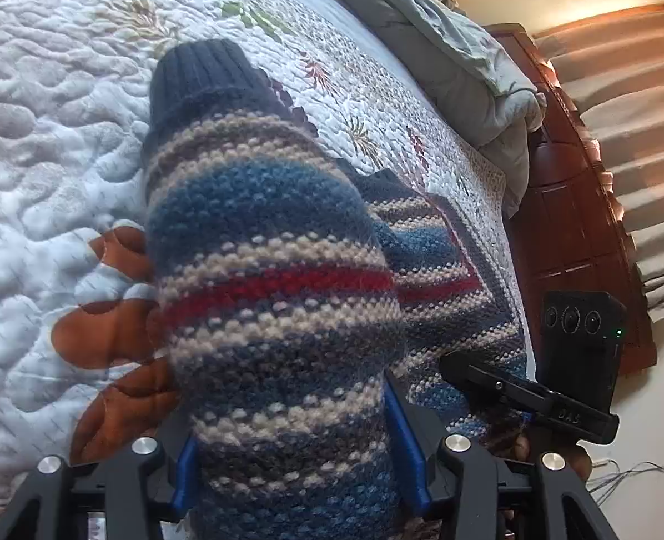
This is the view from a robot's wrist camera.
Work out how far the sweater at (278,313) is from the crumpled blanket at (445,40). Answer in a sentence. The distance of the sweater at (278,313) from the crumpled blanket at (445,40) is about 99.0 centimetres.
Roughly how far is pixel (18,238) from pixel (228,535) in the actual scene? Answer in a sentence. The estimated distance from pixel (228,535) to pixel (18,238) is 12.7 centimetres.
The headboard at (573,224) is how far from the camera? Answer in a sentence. The headboard at (573,224) appears at a camera distance of 112.7 centimetres.
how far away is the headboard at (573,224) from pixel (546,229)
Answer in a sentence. Taking depth into account, pixel (546,229) and the headboard at (573,224) are 12.9 centimetres apart.
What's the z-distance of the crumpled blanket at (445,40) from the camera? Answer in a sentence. Seen from the camera, the crumpled blanket at (445,40) lies at a depth of 75.0 centimetres.
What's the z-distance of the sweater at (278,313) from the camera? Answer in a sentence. The sweater at (278,313) has a depth from the camera of 8.0 centimetres.
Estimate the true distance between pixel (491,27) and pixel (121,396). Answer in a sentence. Measured point to point, pixel (491,27) and pixel (121,396) are 212.5 centimetres apart.
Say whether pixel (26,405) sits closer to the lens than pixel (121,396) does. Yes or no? yes
